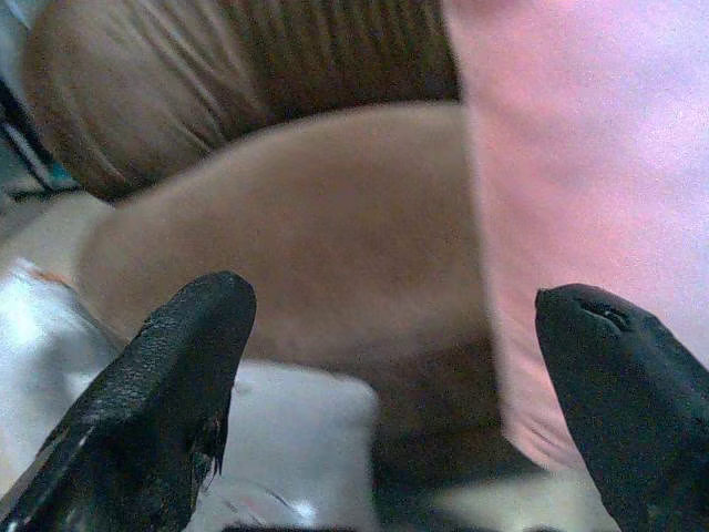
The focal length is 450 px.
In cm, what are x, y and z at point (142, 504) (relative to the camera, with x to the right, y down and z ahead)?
(-2.9, 3.2, 6.1)

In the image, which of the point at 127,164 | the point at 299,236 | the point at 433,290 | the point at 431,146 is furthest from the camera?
the point at 127,164

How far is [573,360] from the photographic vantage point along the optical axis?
0.088m

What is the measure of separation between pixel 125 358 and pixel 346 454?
25.6cm

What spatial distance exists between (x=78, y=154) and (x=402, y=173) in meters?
0.448

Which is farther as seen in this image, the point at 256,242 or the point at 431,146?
the point at 431,146

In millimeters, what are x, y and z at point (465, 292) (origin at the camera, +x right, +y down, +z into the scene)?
(89, 22, 375)

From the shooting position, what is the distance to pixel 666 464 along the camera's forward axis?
0.209 feet

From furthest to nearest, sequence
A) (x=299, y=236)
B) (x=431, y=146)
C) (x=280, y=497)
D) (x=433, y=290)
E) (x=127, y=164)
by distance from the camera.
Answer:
(x=127, y=164) → (x=431, y=146) → (x=299, y=236) → (x=433, y=290) → (x=280, y=497)

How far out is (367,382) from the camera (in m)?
0.382

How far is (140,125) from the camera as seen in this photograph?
0.641m

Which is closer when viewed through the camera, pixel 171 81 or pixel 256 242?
pixel 256 242

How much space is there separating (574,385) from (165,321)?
7.6cm

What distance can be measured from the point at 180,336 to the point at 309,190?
1.443 ft

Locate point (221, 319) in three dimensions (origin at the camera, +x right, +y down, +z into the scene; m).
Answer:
(-0.024, 0.010, 0.080)

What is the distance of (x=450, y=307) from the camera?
0.370 m

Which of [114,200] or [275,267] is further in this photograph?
[114,200]

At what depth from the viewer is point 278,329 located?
0.386 m

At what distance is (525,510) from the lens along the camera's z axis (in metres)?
0.569

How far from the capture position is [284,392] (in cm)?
32.0

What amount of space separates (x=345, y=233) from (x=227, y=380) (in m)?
0.352

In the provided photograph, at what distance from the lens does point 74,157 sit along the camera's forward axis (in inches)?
24.21

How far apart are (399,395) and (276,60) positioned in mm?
578
